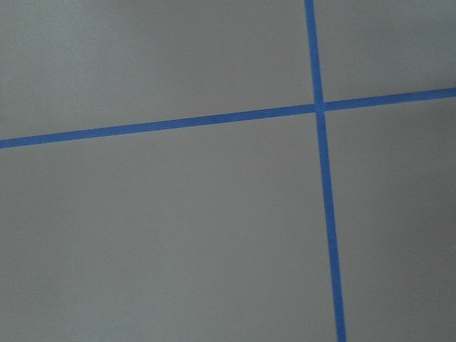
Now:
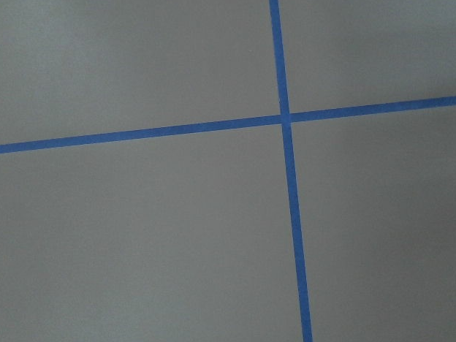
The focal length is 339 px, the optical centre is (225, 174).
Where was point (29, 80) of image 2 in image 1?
[64, 71]
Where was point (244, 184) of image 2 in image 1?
[279, 172]
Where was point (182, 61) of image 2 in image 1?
[217, 52]
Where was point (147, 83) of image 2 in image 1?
[182, 74]
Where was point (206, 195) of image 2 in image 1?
[242, 183]
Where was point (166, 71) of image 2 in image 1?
[201, 62]
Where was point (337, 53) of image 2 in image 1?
[369, 44]
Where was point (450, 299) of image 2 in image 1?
out of view
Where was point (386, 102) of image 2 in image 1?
[418, 91]
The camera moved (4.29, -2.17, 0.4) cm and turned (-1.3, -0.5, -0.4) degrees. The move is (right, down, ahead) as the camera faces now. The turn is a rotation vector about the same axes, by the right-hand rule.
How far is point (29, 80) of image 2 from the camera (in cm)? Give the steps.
Same point in image 1: (64, 71)
Lens distortion: small
With the camera's turn undone = (64, 71) rotated by (1.3, 0.5, 0.4) degrees = (67, 62)
Parallax in x = 67 - 29 = 38 px
Pixels from centre = 67 - 225 = -158 px
Depth = (focal length · move right - pixels from centre · move ahead) / parallax = (339 · 4.29 - (-158) · 0.4) / 38 = (1454.31 - (-63.2)) / 38 = 1517.51 / 38 = 39.9 cm
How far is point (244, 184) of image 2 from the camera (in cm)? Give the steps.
Same point in image 1: (279, 172)
Lens distortion: small
With the camera's turn undone = (279, 172) rotated by (1.3, 0.5, 0.4) degrees = (282, 165)
Parallax in x = 282 - 244 = 38 px
Pixels from centre = 282 - 225 = 57 px
Depth = (focal length · move right - pixels from centre · move ahead) / parallax = (339 · 4.29 - 57 · 0.4) / 38 = (1454.31 - 22.8) / 38 = 1431.51 / 38 = 37.7 cm
